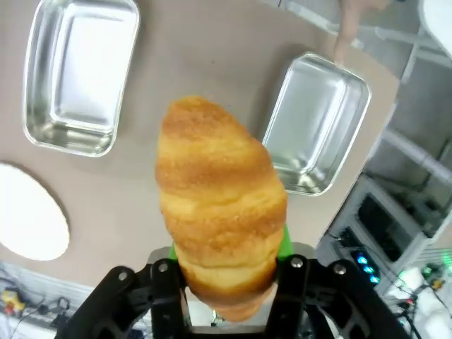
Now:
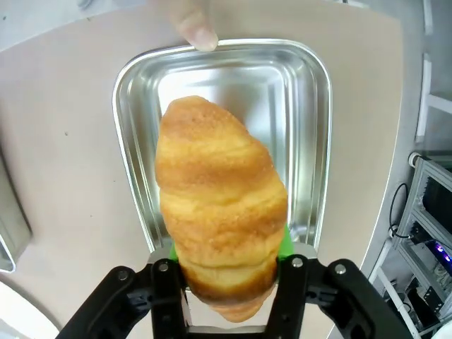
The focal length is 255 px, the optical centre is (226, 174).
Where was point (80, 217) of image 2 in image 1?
hidden
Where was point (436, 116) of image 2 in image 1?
[385, 147]
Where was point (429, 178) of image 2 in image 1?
[368, 193]
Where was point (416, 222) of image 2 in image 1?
[348, 228]
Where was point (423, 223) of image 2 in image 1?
[355, 230]
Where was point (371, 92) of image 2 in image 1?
[375, 108]
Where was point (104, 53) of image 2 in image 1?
[266, 30]
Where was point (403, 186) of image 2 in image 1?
hidden
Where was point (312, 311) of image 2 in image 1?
[298, 241]
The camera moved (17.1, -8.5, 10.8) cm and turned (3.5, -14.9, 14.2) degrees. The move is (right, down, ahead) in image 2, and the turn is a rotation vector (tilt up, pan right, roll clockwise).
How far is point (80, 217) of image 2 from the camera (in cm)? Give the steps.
Same point in image 1: hidden, so can't triangulate
Depth by eye ≈ 23.0 cm
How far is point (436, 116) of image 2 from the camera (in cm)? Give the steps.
Same point in image 1: (385, 147)
Lens distortion: too large to triangulate
Depth by eye ≈ 103.9 cm
